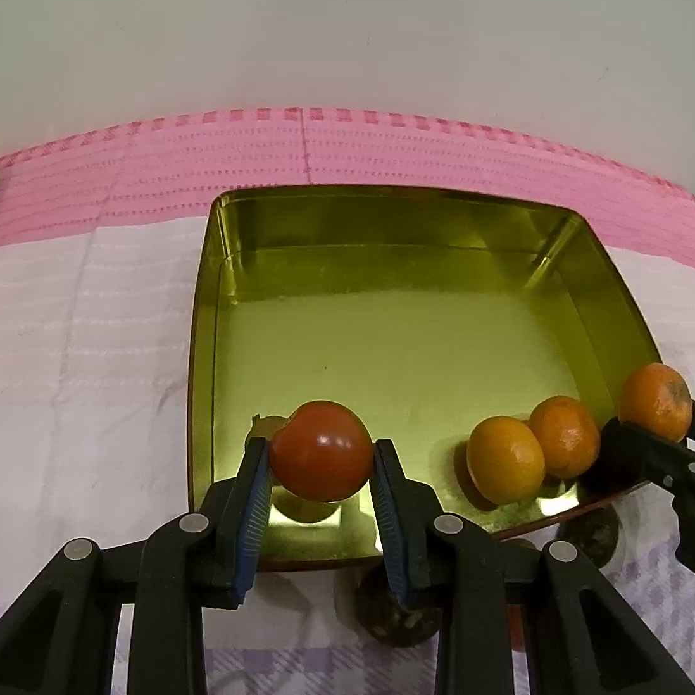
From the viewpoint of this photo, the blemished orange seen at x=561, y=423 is 15.3 centimeters away.
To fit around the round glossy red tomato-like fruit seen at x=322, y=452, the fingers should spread 2.9 centimeters.
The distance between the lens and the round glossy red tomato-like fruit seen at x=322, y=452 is 10.5 centimeters.
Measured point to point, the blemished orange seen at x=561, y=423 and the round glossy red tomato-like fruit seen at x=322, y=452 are 12.1 centimeters apart.
